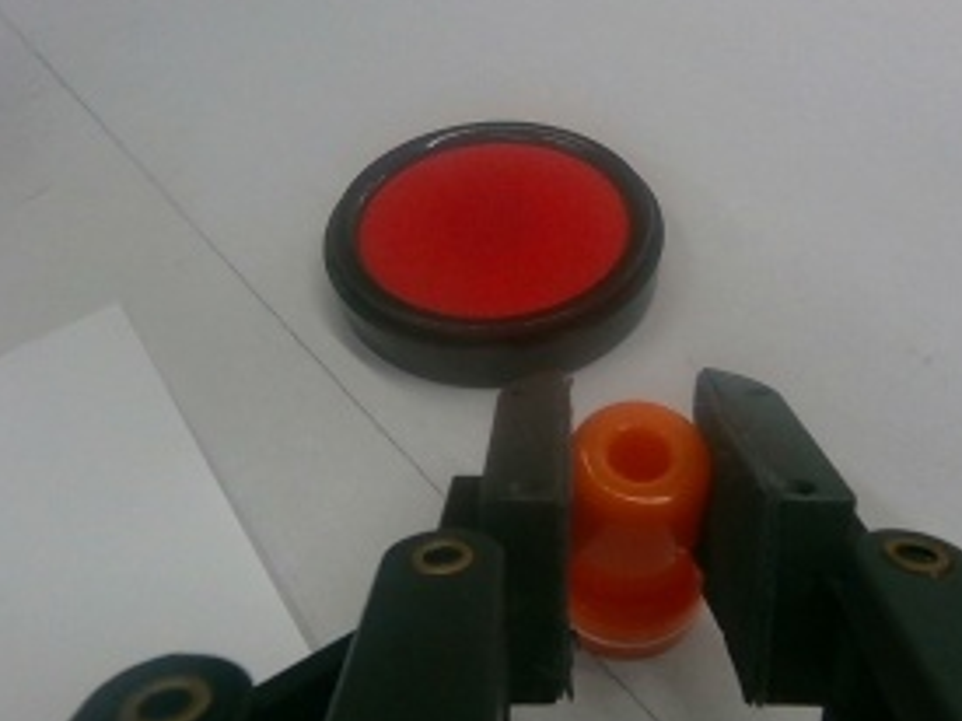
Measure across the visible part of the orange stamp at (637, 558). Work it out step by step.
True span ≈ 3.2 cm
Opposite edges: (633, 654), (644, 405)
Span in pixels = √((644 - 633)² + (654 - 405)²) = 249 px
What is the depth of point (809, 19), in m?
0.228
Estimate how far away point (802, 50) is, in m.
0.217
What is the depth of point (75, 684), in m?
0.111
